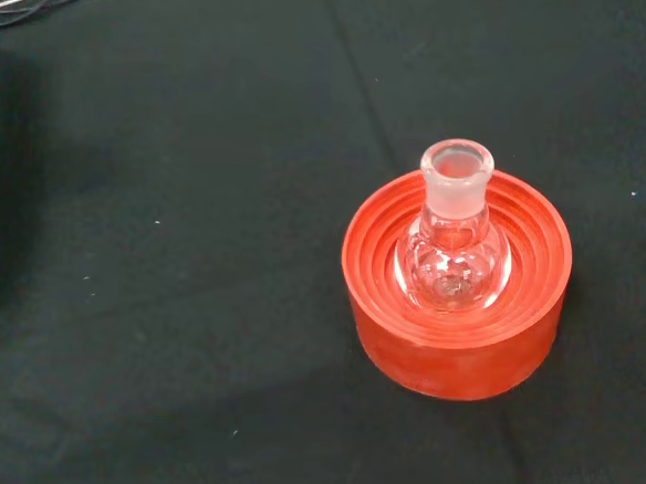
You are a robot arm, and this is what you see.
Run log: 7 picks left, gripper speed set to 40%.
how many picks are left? 7 picks
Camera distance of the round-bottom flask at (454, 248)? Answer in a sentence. From the lens, the round-bottom flask at (454, 248) is about 27.4 centimeters away.
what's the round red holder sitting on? The red holder is sitting on a black surface.
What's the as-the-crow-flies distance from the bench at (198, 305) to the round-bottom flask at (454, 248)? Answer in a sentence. The bench at (198, 305) and the round-bottom flask at (454, 248) sit about 14.1 centimeters from each other.
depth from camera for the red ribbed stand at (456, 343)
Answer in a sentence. From the viewpoint of this photo, the red ribbed stand at (456, 343) is 25.9 centimeters away.
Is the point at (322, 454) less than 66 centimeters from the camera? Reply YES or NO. YES
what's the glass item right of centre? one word Flask
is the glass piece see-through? Yes, the glass is see-through.
